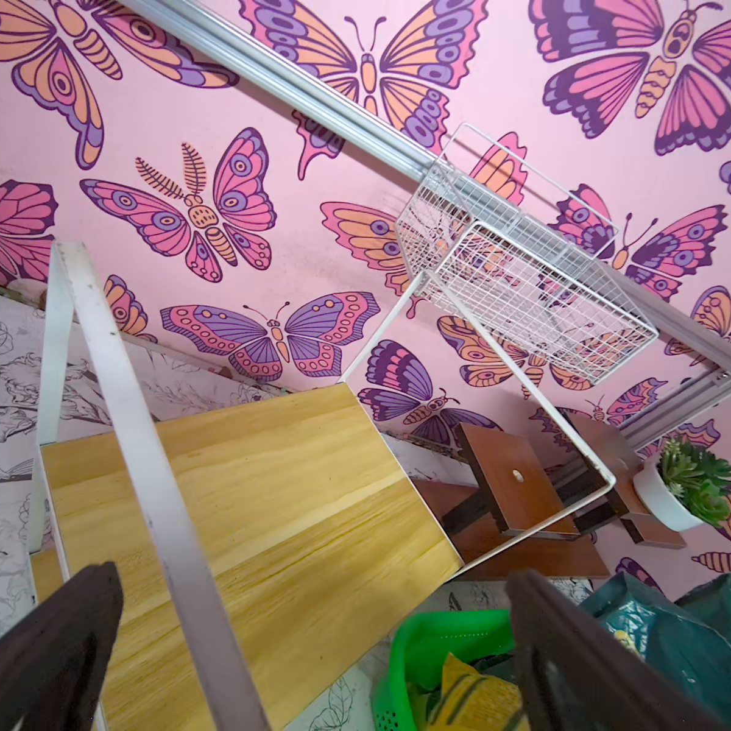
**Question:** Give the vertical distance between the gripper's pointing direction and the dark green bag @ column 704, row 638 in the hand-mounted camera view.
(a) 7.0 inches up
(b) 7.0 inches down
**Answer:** b

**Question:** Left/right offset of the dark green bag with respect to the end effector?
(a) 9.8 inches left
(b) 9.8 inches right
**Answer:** b

